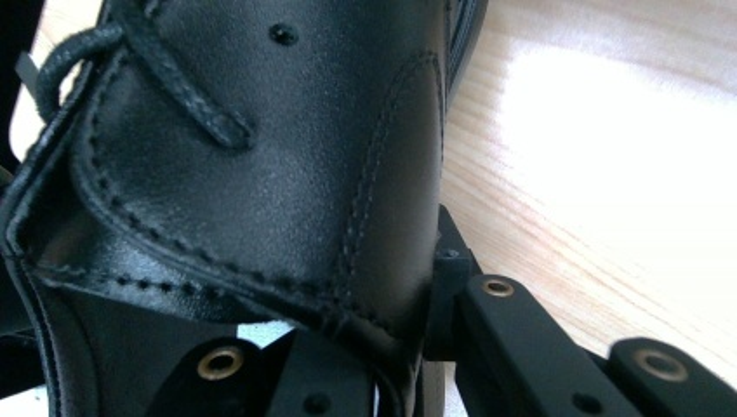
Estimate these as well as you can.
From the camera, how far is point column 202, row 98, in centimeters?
Depth: 6.1 cm.
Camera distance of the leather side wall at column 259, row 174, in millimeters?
61 mm.
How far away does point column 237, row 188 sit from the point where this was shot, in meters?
About 0.060 m.
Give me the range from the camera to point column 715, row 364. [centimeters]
13.3 cm or so.
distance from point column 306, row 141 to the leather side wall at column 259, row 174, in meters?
~0.010 m
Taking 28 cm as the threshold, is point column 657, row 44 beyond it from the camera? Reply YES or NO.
NO
